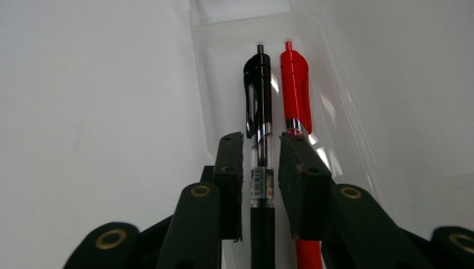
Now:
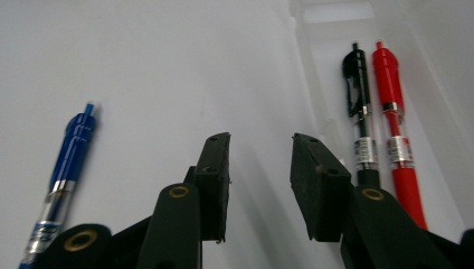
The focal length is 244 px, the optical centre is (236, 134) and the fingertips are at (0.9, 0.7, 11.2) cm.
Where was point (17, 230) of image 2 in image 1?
out of view
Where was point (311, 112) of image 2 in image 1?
[203, 136]
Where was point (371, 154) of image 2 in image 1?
[264, 188]
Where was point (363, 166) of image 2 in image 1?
[256, 203]
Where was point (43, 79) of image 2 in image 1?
out of view
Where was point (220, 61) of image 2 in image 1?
[104, 75]
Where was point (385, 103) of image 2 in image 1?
[288, 120]
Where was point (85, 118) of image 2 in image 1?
out of view
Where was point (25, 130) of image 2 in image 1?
out of view
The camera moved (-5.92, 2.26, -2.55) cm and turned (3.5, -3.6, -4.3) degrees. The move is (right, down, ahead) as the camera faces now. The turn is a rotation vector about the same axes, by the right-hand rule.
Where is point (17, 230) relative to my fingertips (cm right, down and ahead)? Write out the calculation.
In image 1: out of view, so can't triangulate
Depth by eye ≈ 14.0 cm
Right of the camera = (x − centre x) × depth ÷ focal length = (17 − 236) × 14.0 ÷ 244 = -12.6 cm
Down from the camera = (y − centre y) × depth ÷ focal length = (230 − 134) × 14.0 ÷ 244 = 5.5 cm
From the fingertips = (right, down, depth) − fingertips = (-12.6, 5.5, 14.0) − (0.9, 0.7, 11.2) = (-13.5, 4.8, 2.8) cm
Is that point where the fingertips would close? no
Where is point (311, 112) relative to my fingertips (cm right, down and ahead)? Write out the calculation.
In image 1: (203, 136)
Lens distortion: small
With the camera's turn undone = (203, 136) rotated by (-3.5, 3.6, 4.3) degrees = (218, 149)
Shift in x = 218 − 311 = -93 px
Pixels from centre = 218 − 236 = -18 px
Depth = (focal length × move right − pixels from centre × move ahead) ÷ shift = (244 × (-5.92) − (-18) × (-2.55)) ÷ (-93) = (-1444.48 − 45.9) ÷ (-93) = -1490.38 ÷ (-93) = 16.0 cm
Right of the camera = (x − centre x) × depth ÷ focal length = (311 − 236) × 16.0 ÷ 244 = 4.9 cm
Down from the camera = (y − centre y) × depth ÷ focal length = (112 − 134) × 16.0 ÷ 244 = -1.4 cm
From the fingertips = (right, down, depth) − fingertips = (4.9, -1.4, 16.0) − (0.9, 0.7, 11.2) = (4.0, -2.1, 4.8) cm
Is that point where the fingertips would close? no
